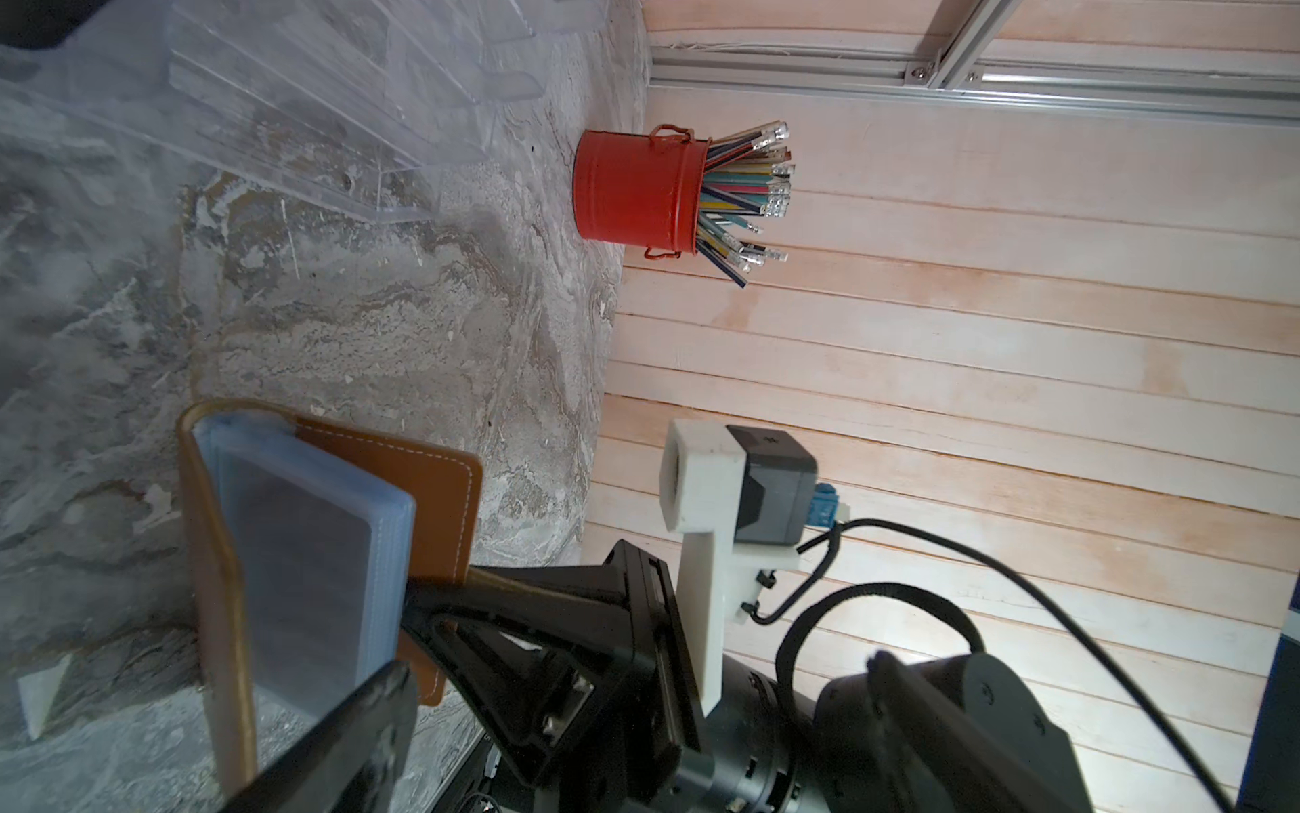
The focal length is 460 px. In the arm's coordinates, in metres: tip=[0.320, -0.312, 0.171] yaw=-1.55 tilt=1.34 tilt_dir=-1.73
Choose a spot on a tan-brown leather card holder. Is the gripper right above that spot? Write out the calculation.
Tan-brown leather card holder: pixel (440, 475)
Spot straight below the gripper: (63, 542)
Offset right in the image: about 0.048 m
Offset up in the image: about -0.006 m, ignoring height (the point only appears above the landing spot because of the viewpoint)
Image right, in the arm's axes = (cos(yaw), sin(yaw)) = (cos(-1.55), sin(-1.55)) = (0.021, -1.000)
Image up, in the arm's axes = (-sin(yaw), cos(yaw)) = (1.000, 0.021)
Move = offset right * image right + offset up * image up = 0.048 * (0.021, -1.000) + (-0.006) * (1.000, 0.021) = (-0.005, -0.048) m
Target = tip + move = (0.320, -0.312) + (-0.005, -0.048) = (0.315, -0.360) m
Distance to move = sqrt((-0.005)^2 + (-0.048)^2) = 0.048 m
Lined up (within 0.02 m)? 0.048 >= 0.02, so no
